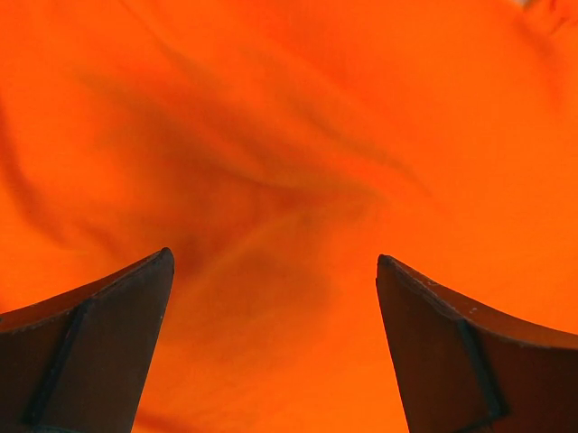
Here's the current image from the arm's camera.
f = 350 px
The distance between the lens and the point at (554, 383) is 52 millimeters.
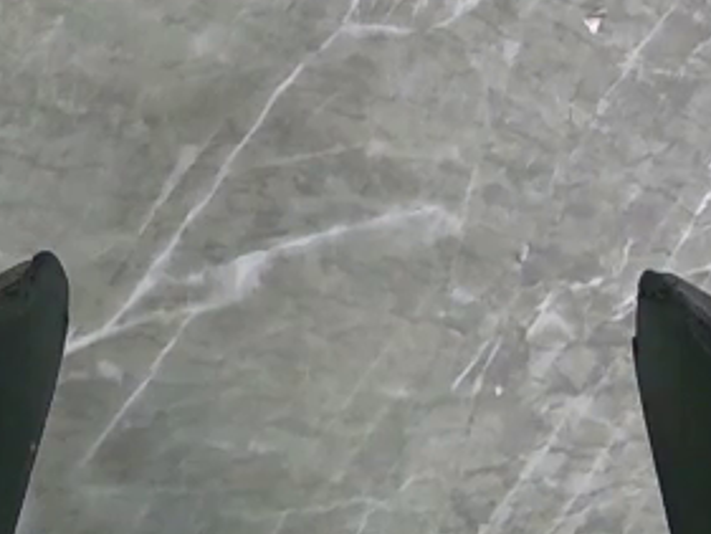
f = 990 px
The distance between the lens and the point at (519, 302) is 404 millimeters.
